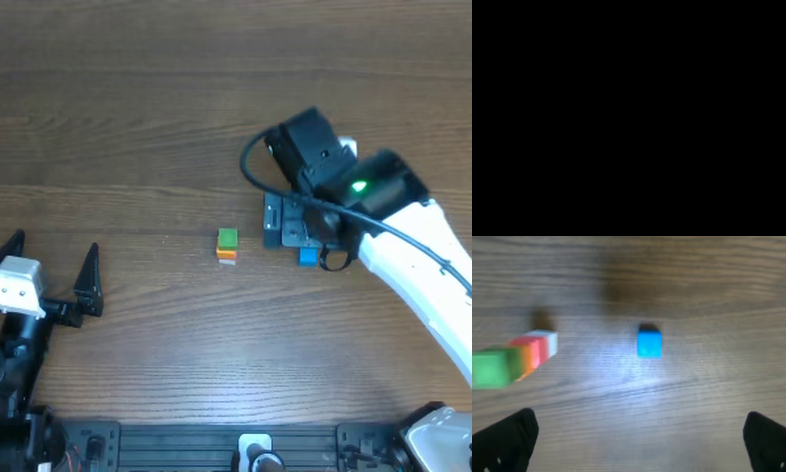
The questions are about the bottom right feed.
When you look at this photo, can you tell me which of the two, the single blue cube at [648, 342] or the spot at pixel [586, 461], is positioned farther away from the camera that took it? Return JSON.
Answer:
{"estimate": "spot at pixel [586, 461]"}
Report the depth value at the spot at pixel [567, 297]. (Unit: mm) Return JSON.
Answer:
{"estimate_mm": 250}
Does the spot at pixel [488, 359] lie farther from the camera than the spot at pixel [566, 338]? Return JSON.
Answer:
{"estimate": false}
